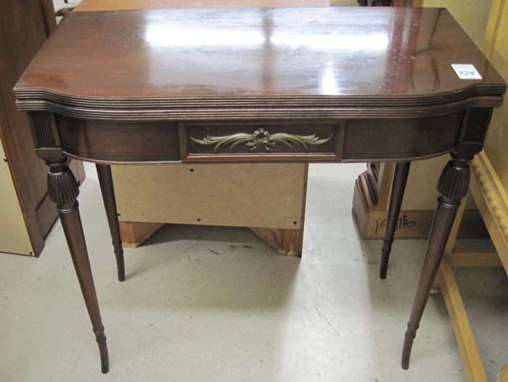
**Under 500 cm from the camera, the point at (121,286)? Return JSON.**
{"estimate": true}

